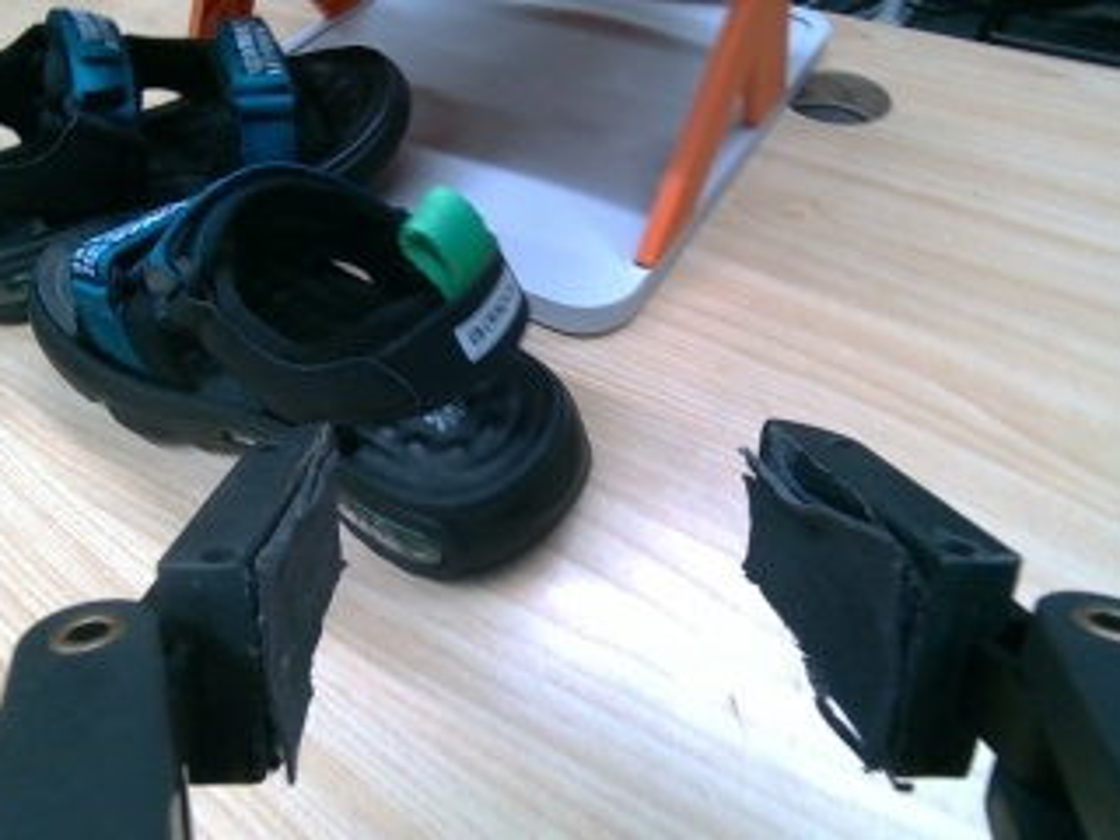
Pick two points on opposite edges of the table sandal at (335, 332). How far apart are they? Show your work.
Real size ≈ 14.8 cm
Opposite edges: (125, 225), (586, 461)
Size in pixels = sqrt((586 - 125)^2 + (461 - 225)^2) = 518 px
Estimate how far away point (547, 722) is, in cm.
18.7
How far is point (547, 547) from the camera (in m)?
0.216
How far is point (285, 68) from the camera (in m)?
0.266
